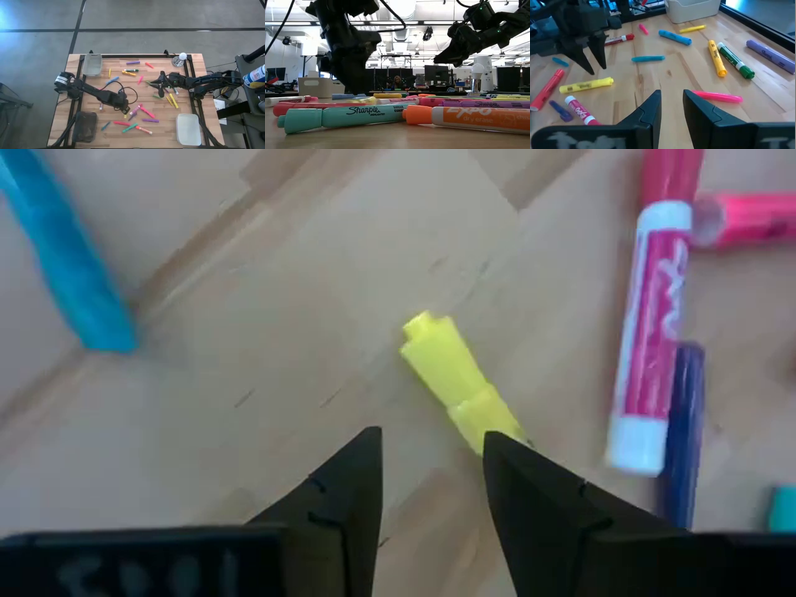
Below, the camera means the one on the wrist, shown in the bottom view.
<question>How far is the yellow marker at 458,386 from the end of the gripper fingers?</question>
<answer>20 mm</answer>
